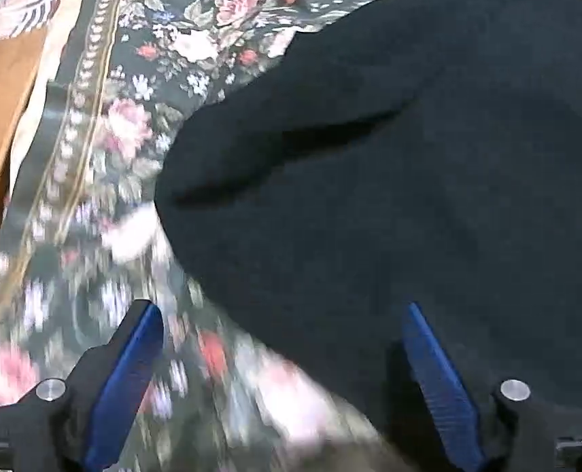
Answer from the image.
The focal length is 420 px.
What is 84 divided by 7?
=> 12
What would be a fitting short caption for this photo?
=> Gripper over dark cloth on floral fabric
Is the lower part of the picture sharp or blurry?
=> The lower part is blurry, with the pattern there looking smeared.
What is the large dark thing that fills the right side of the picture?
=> A piece of black fabric
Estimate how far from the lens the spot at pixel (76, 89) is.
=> It's roughly 35.3 cm from the lens.
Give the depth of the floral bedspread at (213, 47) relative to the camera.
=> 42.8 cm from the camera.
